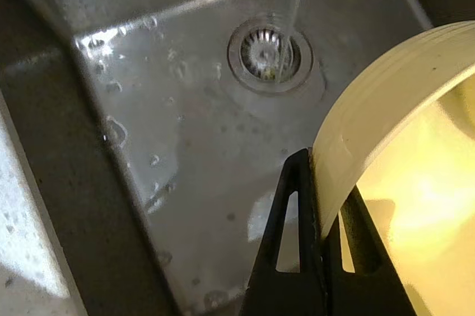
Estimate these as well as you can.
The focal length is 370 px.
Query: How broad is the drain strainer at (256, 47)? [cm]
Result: 12.0 centimetres
